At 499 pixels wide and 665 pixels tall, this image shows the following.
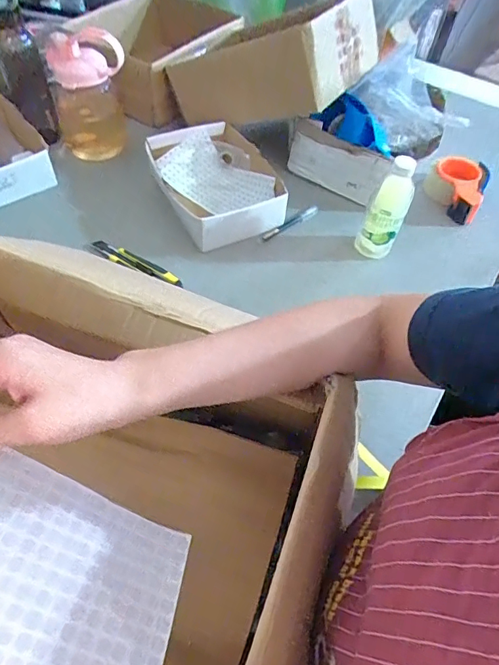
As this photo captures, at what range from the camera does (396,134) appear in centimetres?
84.1

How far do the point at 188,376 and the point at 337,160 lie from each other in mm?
601

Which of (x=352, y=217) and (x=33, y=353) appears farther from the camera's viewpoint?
(x=352, y=217)

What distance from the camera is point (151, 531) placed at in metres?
0.35

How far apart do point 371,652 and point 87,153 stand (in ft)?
2.98

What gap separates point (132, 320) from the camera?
0.42 meters

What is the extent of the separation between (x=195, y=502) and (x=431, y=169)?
737 millimetres

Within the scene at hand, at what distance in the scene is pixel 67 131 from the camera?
33.89 inches

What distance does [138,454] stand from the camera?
16.94 inches

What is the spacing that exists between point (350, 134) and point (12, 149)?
636 millimetres

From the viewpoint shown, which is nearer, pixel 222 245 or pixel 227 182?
pixel 222 245

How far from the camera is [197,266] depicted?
72.3 cm

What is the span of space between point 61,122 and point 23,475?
0.75 meters

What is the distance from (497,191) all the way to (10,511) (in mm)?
1092

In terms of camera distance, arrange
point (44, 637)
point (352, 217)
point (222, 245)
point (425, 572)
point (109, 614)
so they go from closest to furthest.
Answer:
1. point (425, 572)
2. point (44, 637)
3. point (109, 614)
4. point (222, 245)
5. point (352, 217)

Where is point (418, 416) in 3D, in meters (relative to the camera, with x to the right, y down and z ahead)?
(0.221, 0.110, 0.595)

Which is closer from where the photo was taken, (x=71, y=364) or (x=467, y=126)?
(x=71, y=364)

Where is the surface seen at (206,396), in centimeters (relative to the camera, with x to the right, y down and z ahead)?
(-3.2, 4.8, 34.1)

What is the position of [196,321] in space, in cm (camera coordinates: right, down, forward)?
(-4.8, -1.0, 41.5)

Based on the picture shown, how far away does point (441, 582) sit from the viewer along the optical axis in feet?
0.69

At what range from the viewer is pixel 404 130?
83.9cm

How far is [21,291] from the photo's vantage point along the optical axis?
436 millimetres

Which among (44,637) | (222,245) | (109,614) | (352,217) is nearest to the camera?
(44,637)
